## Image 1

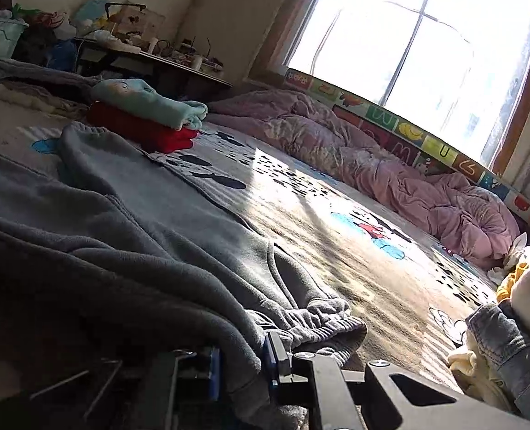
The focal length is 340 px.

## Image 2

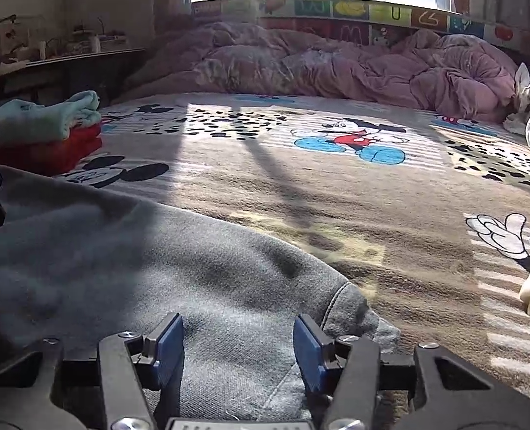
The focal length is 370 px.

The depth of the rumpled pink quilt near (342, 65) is 1.25 m.
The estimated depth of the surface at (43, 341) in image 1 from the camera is 0.15 m.
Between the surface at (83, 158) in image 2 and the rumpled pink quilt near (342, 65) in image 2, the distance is 1.02 m.
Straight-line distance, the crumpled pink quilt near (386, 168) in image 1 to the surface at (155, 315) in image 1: 1.46 m.
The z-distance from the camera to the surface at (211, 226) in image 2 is 0.24 m.
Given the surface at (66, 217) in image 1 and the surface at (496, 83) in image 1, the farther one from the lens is the surface at (496, 83) in image 1.
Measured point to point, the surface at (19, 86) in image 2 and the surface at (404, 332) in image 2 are 2.03 m apart.
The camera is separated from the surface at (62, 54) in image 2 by 1.63 m.
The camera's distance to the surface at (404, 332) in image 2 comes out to 0.20 m.
